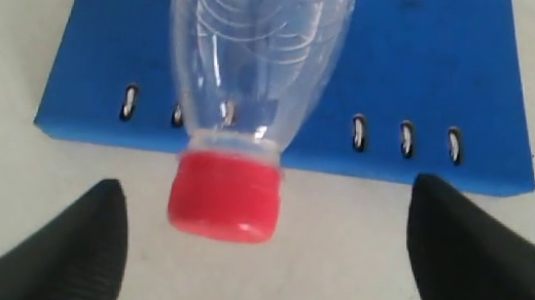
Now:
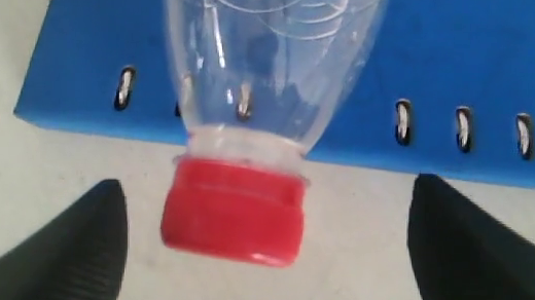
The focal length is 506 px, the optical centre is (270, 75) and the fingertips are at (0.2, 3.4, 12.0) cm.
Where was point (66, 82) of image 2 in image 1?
[79, 97]
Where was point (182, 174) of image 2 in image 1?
[185, 164]
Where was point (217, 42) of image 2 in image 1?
[215, 65]
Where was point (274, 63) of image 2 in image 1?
[257, 82]
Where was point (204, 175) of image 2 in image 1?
[203, 164]
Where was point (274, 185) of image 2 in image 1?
[257, 173]
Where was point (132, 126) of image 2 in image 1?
[134, 136]
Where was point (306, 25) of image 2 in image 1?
[282, 52]
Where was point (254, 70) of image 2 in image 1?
[242, 88]
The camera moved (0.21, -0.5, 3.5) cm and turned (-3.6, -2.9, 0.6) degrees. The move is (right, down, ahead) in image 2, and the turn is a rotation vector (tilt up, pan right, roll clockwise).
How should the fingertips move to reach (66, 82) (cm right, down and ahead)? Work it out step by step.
In image 1: (79, 97)
Lens distortion: small
With the camera's turn undone = (79, 97) rotated by (3.6, 2.9, -0.6) degrees = (108, 67)
Shift in x = 108 - 66 = 42 px
Pixels from centre = 108 - 270 = -162 px
Depth = (focal length * move right - pixels from centre * move ahead) / shift = (506 * 0.21 - (-162) * 3.5) / 42 = (106.26 - (-567)) / 42 = 673.26 / 42 = 16.0 cm
Right of the camera = (x - centre x) * depth / focal length = (66 - 270) * 16.0 / 506 = -6.5 cm
Down from the camera = (y - centre y) * depth / focal length = (82 - 75) * 16.0 / 506 = 0.2 cm
Offset = (right, down, depth) - fingertips = (-6.5, 0.2, 16.0) - (0.2, 3.4, 12.0) = (-6.7, -3.2, 4.0) cm
Between the fingers? no
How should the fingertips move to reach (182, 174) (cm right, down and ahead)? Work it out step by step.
In image 1: (185, 164)
Lens distortion: small
With the camera's turn undone = (185, 164) rotated by (3.6, 2.9, -0.6) degrees = (213, 132)
Shift in y = 132 - 174 = -42 px
Pixels from centre = 132 - 75 = 57 px
Depth = (focal length * move down - pixels from centre * move ahead) / shift = (506 * (-0.5) - 57 * 3.5) / (-42) = (-253 - 199.5) / (-42) = -452.5 / (-42) = 10.8 cm
Right of the camera = (x - centre x) * depth / focal length = (182 - 270) * 10.8 / 506 = -1.9 cm
Down from the camera = (y - centre y) * depth / focal length = (174 - 75) * 10.8 / 506 = 2.1 cm
Offset = (right, down, depth) - fingertips = (-1.9, 2.1, 10.8) - (0.2, 3.4, 12.0) = (-2.1, -1.3, -1.2) cm
Between the fingers? maybe
